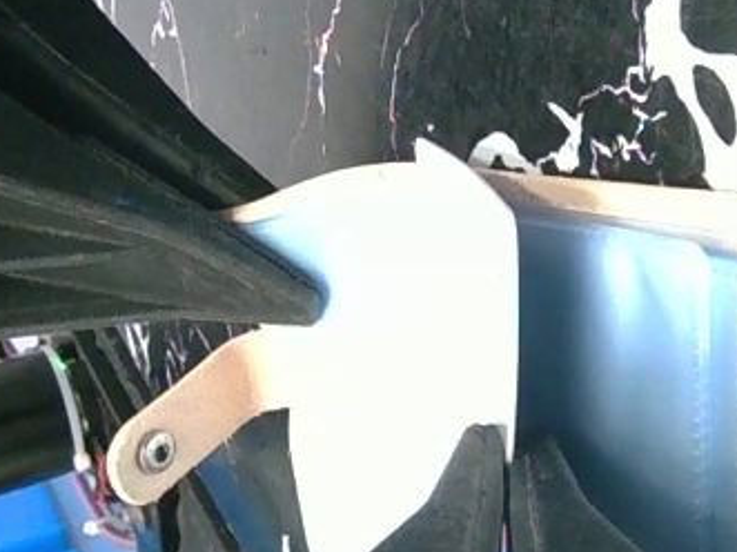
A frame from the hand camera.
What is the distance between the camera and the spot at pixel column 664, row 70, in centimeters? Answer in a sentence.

Seen from the camera, the spot at pixel column 664, row 70 lies at a depth of 11.6 cm.

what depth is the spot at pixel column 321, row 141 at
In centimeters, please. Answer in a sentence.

Relative to the camera, the spot at pixel column 321, row 141 sits at a depth of 20.6 cm.

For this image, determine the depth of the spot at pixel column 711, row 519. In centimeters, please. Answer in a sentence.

From where the picture was taken, the spot at pixel column 711, row 519 is about 11.7 cm away.

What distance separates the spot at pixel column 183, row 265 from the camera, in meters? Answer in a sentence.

Measured from the camera, the spot at pixel column 183, row 265 is 0.190 m away.

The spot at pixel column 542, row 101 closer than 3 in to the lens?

no

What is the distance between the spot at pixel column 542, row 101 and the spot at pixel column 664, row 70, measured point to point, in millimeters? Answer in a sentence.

The distance separating the spot at pixel column 542, row 101 and the spot at pixel column 664, row 70 is roughly 26 mm.

